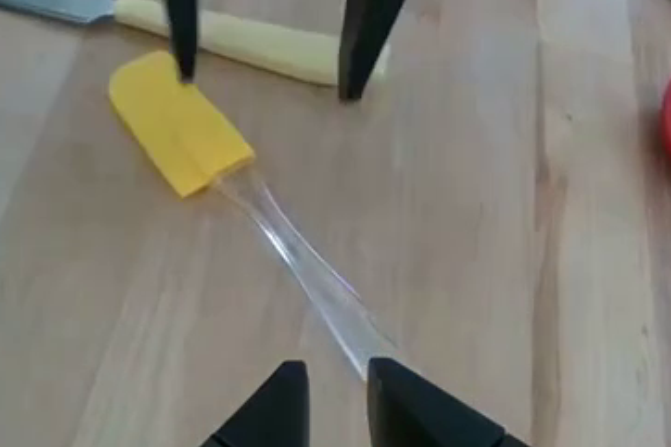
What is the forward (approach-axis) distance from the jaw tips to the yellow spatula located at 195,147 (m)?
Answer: 0.121
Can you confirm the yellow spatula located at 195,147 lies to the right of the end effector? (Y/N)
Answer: N.
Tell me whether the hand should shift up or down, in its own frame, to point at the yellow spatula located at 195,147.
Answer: up
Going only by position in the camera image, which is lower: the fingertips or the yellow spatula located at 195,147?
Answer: The fingertips.
